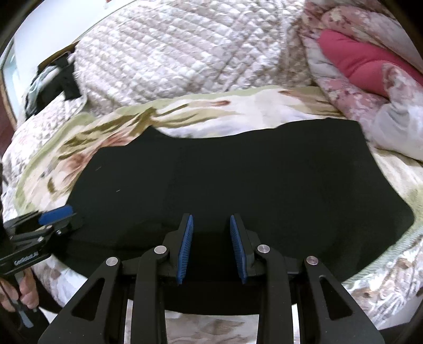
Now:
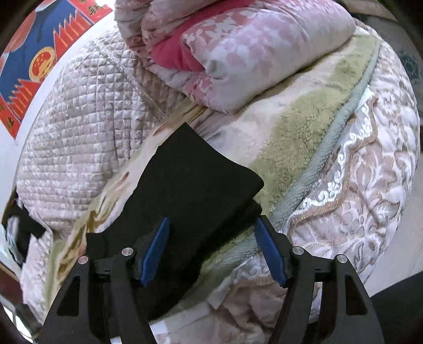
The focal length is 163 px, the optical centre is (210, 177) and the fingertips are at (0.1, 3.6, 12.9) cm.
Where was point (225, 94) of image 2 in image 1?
[387, 132]
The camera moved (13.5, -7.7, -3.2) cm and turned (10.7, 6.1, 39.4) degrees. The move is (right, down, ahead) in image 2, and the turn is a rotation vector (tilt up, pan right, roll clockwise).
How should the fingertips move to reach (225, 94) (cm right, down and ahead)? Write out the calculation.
In image 1: (387, 132)
Lens distortion: too large to triangulate
Depth ~ 20.4 cm
Right of the camera ~ 2.0 cm
Down from the camera ~ -11.4 cm
From the fingertips = (right, down, depth) - fingertips = (2.0, -11.4, 20.4) - (0.1, 3.6, 12.9) = (1.9, -15.0, 7.5) cm
Between the fingers? no
